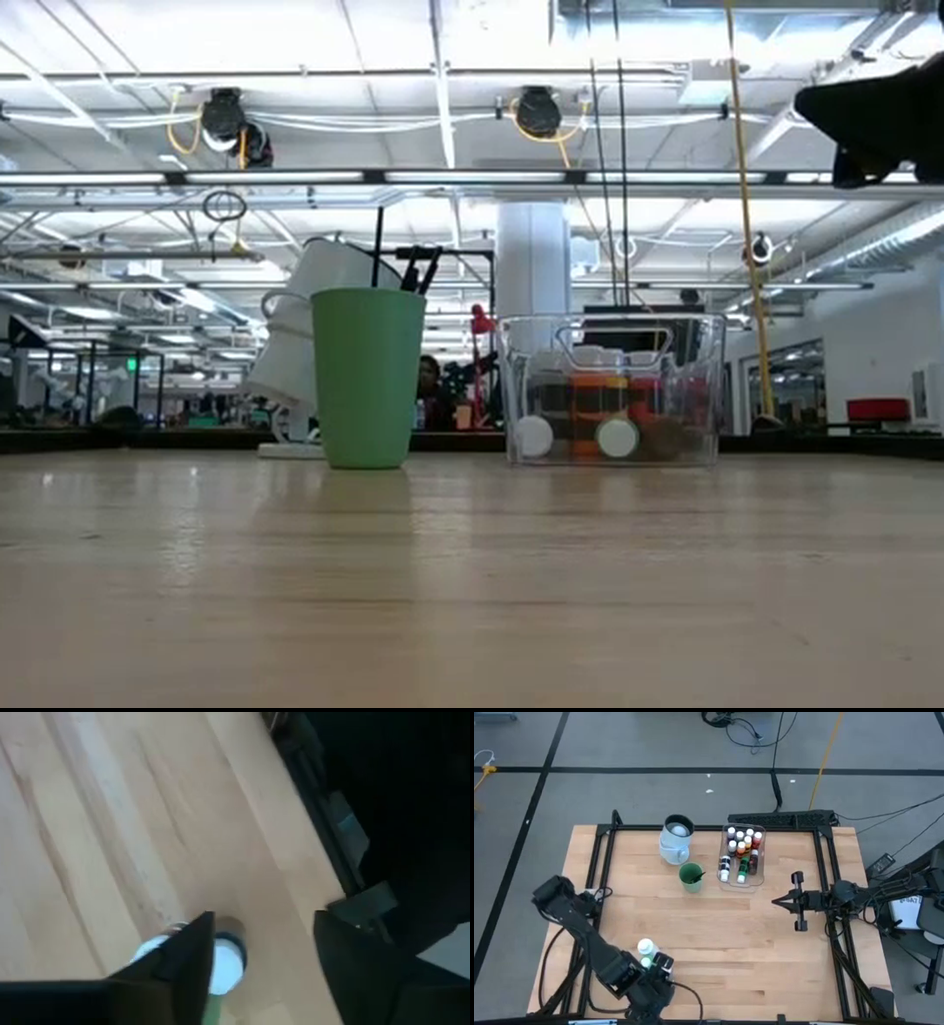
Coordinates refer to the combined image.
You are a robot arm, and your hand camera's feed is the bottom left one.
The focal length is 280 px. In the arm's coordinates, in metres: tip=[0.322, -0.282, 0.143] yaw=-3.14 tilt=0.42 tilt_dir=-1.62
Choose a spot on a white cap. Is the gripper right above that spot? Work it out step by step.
White cap: pixel (220, 964)
Going straight down, the gripper lands at: (244, 905)
Offset right in the image ≈ -0.018 m
Offset up in the image ≈ -0.029 m
Image right, in the arm's axes = (cos(yaw), sin(yaw)) = (cos(-3.14), sin(-3.14)) = (-1.000, -0.002)
Image up, in the arm's axes = (-sin(yaw), cos(yaw)) = (0.002, -1.000)
Move = offset right * image right + offset up * image up = -0.018 * (-1.000, -0.002) + (-0.029) * (0.002, -1.000) = (0.018, 0.029) m
New position = tip + move = (0.322, -0.282) + (0.018, 0.029) = (0.340, -0.253) m
Length of the move = sqrt(0.018^2 + 0.029^2) = 0.034 m
Lined up (within 0.02 m)? 0.034 >= 0.02, so no
